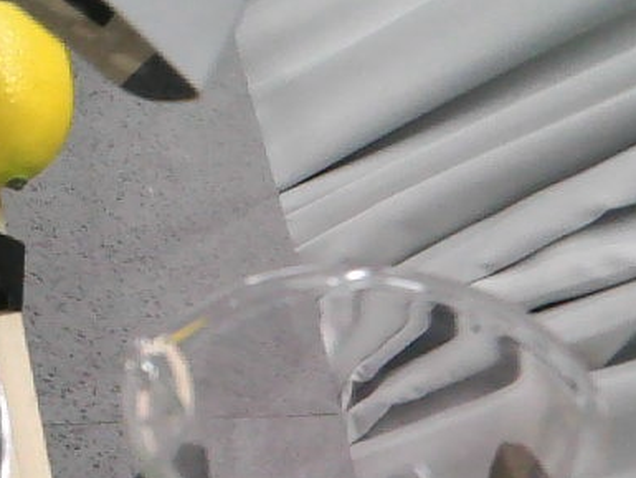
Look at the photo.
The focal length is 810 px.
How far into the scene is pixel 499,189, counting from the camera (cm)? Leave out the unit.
63.1

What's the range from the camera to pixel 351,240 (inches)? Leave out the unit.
26.6

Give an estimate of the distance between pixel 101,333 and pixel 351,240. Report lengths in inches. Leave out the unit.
11.2

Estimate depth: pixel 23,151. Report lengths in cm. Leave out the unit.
33.5

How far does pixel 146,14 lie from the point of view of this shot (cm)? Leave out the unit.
12.8

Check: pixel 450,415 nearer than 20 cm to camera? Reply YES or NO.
YES

